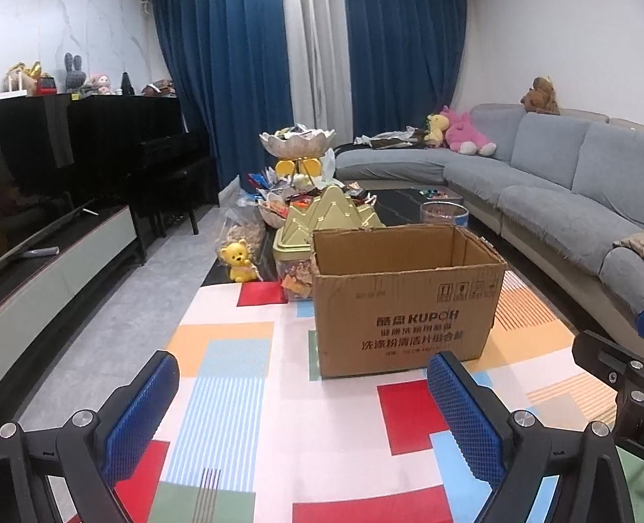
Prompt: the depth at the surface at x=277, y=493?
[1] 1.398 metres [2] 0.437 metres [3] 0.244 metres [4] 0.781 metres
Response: [3] 0.244 metres

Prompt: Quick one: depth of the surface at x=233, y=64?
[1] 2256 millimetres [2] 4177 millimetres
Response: [1] 2256 millimetres

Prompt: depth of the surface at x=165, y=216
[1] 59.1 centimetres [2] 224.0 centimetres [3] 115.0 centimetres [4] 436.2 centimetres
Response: [2] 224.0 centimetres

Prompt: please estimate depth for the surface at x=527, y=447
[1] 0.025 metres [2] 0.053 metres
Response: [2] 0.053 metres

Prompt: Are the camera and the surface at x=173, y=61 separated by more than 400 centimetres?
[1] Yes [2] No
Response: [2] No

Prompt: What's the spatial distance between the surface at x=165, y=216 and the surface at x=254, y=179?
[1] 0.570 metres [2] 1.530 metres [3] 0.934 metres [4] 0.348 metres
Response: [2] 1.530 metres

